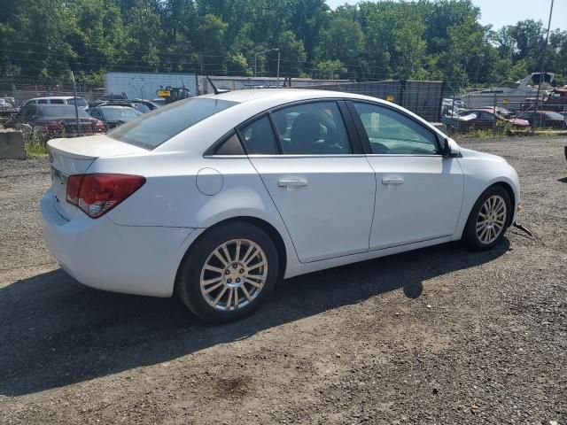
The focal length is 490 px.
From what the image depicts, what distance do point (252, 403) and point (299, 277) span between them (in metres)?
1.85

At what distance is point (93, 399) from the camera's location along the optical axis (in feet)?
8.65

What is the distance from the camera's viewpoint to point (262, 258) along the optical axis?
11.5ft

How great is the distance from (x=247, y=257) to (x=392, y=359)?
46.7 inches

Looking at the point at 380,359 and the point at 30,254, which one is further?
the point at 30,254

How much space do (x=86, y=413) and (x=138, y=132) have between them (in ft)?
6.85

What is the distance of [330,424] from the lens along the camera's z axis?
2488 millimetres

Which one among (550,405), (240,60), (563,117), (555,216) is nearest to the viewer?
(550,405)

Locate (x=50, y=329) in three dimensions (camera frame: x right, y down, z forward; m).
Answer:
(-1.60, 0.81, 3.35)

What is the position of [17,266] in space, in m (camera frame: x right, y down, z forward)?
(-2.46, 0.50, 4.49)

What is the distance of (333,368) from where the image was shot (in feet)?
9.75

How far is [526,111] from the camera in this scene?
24.6 metres

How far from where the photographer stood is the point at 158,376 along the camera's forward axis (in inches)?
113

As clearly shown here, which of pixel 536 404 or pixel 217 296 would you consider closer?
pixel 536 404

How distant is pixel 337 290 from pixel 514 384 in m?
1.58

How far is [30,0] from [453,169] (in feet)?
244

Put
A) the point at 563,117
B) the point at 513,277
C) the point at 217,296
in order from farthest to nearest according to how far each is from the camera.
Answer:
1. the point at 563,117
2. the point at 513,277
3. the point at 217,296

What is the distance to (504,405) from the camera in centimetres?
266

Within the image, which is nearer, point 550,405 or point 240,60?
point 550,405

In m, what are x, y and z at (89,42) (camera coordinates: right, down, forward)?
(-25.95, -22.87, 65.06)

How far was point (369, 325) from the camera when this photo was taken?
351cm

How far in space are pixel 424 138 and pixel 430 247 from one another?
4.27 feet

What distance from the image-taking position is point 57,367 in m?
2.91
